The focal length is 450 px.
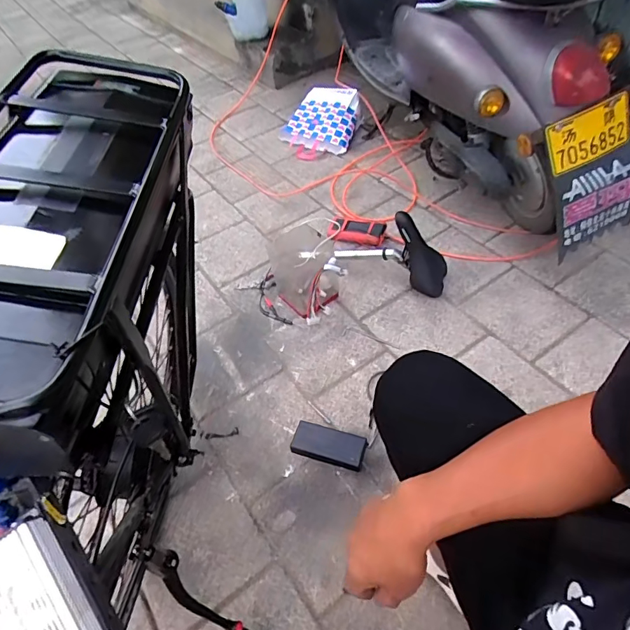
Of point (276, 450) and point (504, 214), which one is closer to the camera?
point (276, 450)

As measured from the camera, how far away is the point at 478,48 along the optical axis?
104.7cm

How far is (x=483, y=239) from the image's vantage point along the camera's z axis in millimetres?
1445

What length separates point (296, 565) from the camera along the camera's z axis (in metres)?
0.895

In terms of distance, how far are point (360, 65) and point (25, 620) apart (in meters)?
1.927

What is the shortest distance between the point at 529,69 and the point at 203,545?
1.264 metres

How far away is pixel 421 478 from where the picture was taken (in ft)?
1.559

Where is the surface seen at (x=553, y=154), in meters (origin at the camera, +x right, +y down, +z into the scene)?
(0.568, -0.381, 1.078)

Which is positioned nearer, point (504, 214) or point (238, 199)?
point (504, 214)

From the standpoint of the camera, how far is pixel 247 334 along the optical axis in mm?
1280

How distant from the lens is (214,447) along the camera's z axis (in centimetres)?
106.8

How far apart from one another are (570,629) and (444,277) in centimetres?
109.8

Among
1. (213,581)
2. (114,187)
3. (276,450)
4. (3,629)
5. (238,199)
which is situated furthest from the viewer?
(238,199)

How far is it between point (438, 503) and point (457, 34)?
1148 mm

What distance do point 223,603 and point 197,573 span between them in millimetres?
81

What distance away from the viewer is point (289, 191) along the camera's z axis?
5.533 ft

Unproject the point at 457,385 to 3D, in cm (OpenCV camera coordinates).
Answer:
(17.3, 8.6, 55.1)

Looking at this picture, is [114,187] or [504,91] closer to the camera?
[114,187]

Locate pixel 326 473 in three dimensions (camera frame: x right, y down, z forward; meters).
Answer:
(0.025, 0.353, 1.008)

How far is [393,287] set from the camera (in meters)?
1.331

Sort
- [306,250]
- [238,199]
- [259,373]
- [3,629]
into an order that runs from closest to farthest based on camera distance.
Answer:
[3,629], [259,373], [306,250], [238,199]

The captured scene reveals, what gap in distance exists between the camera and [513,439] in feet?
1.468

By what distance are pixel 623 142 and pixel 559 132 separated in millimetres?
168
